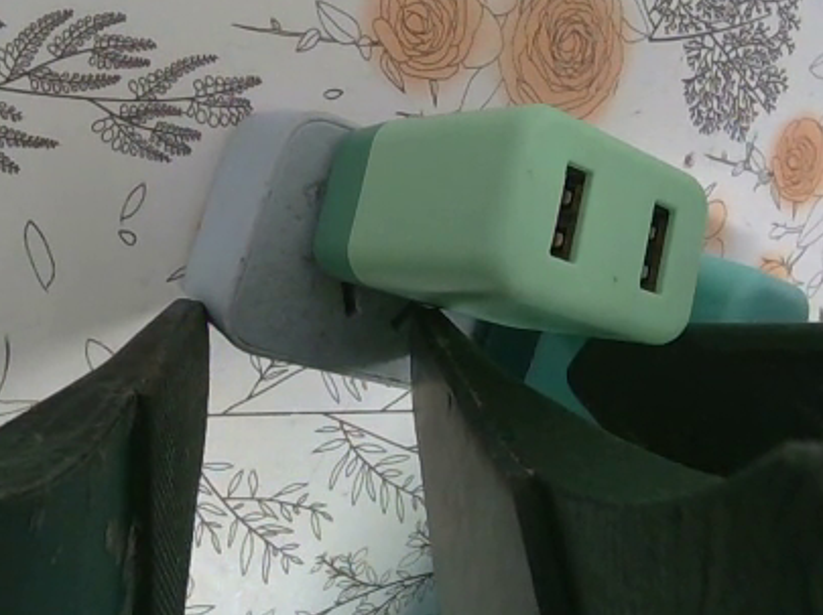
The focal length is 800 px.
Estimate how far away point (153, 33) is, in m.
0.148
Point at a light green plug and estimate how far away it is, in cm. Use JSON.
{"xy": [521, 218], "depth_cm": 9.8}
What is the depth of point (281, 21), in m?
0.159
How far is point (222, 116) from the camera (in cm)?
15.7
